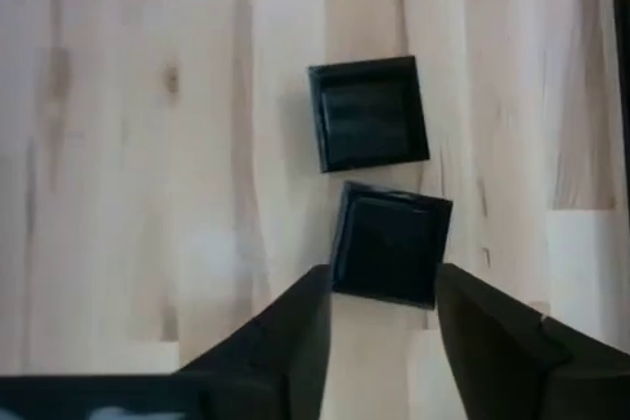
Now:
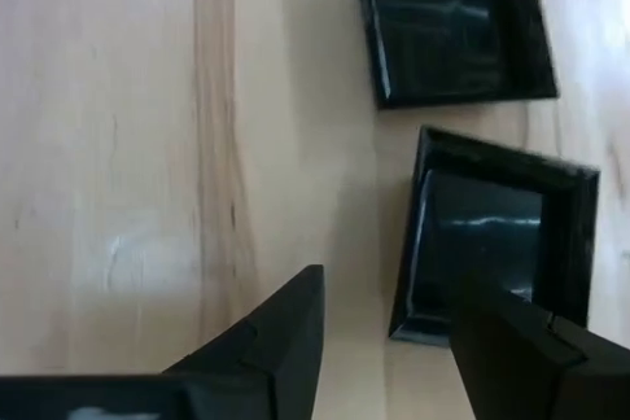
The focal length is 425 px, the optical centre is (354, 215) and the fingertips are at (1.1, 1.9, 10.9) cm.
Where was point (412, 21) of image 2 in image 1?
[345, 118]
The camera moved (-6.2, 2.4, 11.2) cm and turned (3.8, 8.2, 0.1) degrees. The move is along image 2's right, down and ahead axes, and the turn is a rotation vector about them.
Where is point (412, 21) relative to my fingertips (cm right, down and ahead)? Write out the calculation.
Match in image 1: (345, 118)
Lens distortion: small
With the camera's turn undone = (345, 118) rotated by (-3.8, -8.2, -0.1) degrees = (284, 146)
Disparity in x = 284 − 412 = -128 px
Pixels from centre = 284 − 354 = -70 px
Depth = (focal length × move right − pixels from centre × move ahead) ÷ disparity = (425 × (-6.2) − (-70) × 11.2) ÷ (-128) = (-2635 − (-784)) ÷ (-128) = -1851 ÷ (-128) = 14.5 cm
Right of the camera = (x − centre x) × depth ÷ focal length = (412 − 354) × 14.5 ÷ 425 = 2.0 cm
Down from the camera = (y − centre y) × depth ÷ focal length = (21 − 215) × 14.5 ÷ 425 = -6.6 cm
From the fingertips = (right, down, depth) − fingertips = (2.0, -6.6, 14.5) − (1.1, 1.9, 10.9) = (0.9, -8.5, 3.6) cm
Between the fingers? no
